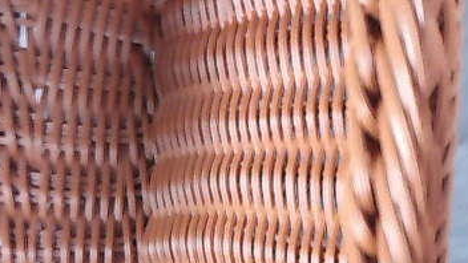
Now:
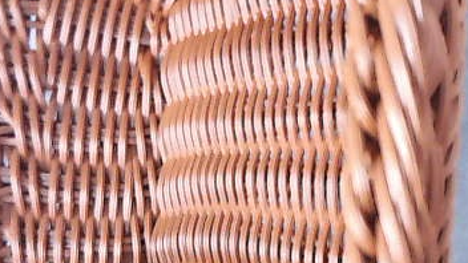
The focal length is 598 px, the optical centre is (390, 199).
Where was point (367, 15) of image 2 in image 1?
moved
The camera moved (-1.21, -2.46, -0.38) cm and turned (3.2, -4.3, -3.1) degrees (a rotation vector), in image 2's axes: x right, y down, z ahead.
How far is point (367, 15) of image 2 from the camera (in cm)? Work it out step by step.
Match in image 1: it moved, so can't triangulate
Depth by eye: about 10.4 cm
